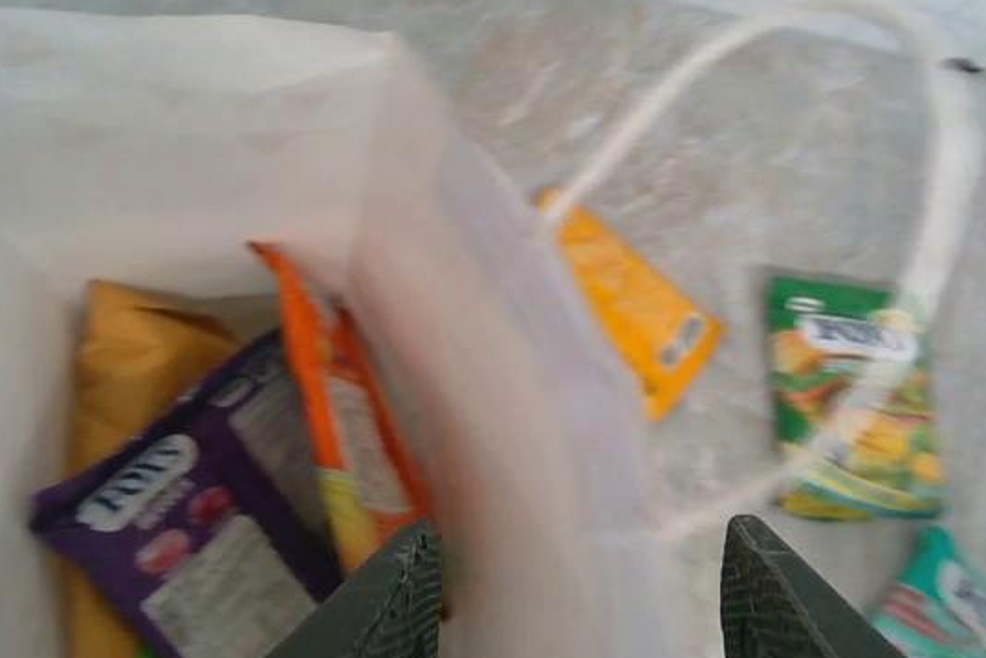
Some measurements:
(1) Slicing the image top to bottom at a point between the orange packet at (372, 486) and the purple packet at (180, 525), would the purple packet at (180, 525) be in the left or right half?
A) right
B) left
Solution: B
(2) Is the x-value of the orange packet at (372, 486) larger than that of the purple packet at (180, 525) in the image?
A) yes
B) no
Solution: A
